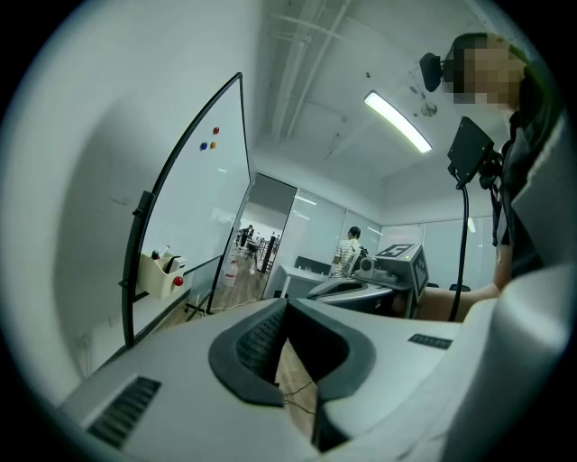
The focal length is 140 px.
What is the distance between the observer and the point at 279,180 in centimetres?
255.7

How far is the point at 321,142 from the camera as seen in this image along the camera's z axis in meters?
2.602

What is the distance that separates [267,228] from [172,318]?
2.032 metres

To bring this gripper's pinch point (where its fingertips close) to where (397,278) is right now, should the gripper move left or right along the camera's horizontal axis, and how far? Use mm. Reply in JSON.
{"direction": "right", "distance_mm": 133}

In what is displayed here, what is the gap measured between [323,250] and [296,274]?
94.2cm

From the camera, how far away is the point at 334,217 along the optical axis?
2.795 m

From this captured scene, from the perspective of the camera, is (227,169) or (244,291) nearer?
(227,169)

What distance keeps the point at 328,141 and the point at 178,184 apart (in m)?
3.045

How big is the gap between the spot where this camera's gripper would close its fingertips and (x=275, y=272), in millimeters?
2518

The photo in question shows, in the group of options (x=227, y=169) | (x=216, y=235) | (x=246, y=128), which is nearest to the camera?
(x=227, y=169)

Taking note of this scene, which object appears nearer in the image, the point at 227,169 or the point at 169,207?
the point at 169,207

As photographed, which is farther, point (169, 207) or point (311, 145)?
point (311, 145)

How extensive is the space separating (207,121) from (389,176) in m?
3.935

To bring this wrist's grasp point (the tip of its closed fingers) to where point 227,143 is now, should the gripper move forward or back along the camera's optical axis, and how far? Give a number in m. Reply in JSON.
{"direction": "forward", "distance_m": 0.449}

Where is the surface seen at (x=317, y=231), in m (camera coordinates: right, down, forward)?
(0.612, 0.023, 2.709)

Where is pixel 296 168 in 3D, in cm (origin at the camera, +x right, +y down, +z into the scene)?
(17.5, -127.3, 263.3)

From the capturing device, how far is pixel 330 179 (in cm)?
278.8

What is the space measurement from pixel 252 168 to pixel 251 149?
0.524m

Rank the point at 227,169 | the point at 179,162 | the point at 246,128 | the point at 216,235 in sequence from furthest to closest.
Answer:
the point at 246,128 → the point at 216,235 → the point at 227,169 → the point at 179,162

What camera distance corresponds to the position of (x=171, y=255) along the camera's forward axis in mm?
403

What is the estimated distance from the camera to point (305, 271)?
8.492ft

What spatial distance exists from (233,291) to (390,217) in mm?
3842

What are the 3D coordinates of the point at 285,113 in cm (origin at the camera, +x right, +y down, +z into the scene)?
(-4.2, -216.1, 204.7)

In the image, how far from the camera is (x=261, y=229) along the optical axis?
2.593 m

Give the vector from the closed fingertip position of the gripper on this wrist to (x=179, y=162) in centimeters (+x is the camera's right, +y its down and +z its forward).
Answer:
(-32.4, -25.2, 20.3)

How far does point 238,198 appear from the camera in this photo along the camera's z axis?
1.257 metres

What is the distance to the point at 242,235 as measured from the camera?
257.7 centimetres
